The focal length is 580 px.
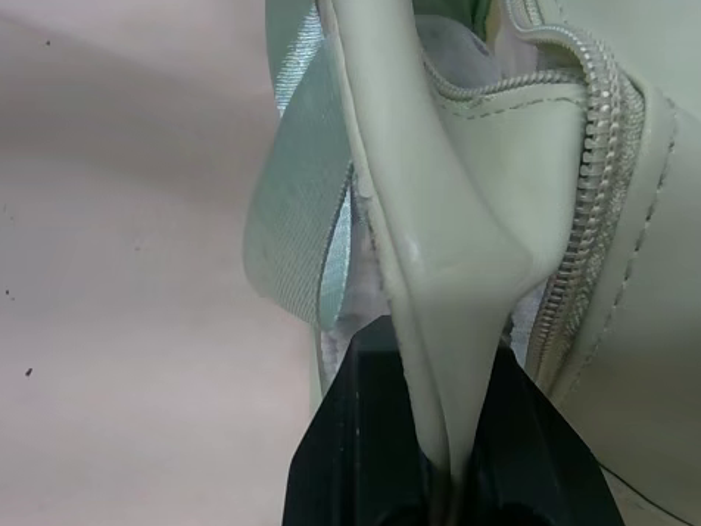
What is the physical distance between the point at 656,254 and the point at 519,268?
0.072 feet

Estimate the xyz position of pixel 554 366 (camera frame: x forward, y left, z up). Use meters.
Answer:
(0.082, -0.029, -0.015)

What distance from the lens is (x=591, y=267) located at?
0.072 metres

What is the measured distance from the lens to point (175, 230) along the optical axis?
0.235m

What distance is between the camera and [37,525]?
17.0 centimetres

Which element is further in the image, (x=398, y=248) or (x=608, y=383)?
(x=608, y=383)

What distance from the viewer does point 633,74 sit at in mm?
71

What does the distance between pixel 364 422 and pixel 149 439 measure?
0.148 metres

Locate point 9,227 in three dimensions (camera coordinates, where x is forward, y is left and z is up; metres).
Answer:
(0.227, 0.132, 0.014)

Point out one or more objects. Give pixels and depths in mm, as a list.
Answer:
- zipper (582,171): 68 mm

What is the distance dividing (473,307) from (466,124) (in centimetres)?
2.8

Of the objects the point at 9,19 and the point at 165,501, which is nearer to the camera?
the point at 165,501

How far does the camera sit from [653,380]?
8.1 cm

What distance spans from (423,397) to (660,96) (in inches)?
1.80

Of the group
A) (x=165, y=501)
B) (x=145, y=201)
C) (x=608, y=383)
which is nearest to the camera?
(x=608, y=383)

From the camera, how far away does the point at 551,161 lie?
68 mm

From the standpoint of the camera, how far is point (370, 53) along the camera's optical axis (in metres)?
0.069

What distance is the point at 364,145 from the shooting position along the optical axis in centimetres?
6.6
